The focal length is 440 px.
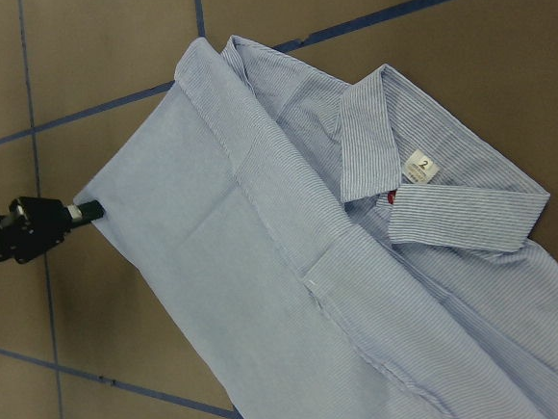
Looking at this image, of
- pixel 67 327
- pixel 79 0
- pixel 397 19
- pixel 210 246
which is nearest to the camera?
pixel 397 19

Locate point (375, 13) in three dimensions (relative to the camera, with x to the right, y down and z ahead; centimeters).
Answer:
(8.3, -16.8, 38.0)

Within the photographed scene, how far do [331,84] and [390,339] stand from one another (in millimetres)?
228

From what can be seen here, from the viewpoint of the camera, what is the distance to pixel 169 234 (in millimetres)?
528

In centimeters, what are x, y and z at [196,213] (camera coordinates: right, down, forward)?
(-9.3, 0.4, 50.3)

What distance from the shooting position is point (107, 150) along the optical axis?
610 mm

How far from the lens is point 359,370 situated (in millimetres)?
404

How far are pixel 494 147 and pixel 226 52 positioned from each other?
272 millimetres

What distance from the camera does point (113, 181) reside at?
57.7cm

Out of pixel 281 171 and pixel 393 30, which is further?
pixel 281 171

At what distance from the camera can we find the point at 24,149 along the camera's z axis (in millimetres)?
737

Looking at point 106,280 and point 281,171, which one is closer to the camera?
point 281,171

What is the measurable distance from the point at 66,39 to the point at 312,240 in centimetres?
49.7

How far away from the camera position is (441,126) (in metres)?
0.355

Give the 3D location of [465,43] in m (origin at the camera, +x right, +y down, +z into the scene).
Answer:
(0.144, -0.128, 0.343)

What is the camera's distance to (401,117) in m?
0.370

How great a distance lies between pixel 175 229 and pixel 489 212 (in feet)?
1.106

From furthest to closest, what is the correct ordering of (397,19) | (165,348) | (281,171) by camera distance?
(165,348)
(281,171)
(397,19)

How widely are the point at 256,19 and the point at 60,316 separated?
21.89 inches

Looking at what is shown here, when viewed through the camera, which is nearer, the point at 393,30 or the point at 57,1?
the point at 393,30

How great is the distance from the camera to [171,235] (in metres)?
0.527

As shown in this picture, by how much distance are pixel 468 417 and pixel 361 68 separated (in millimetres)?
297

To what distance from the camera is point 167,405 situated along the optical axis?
0.578 m
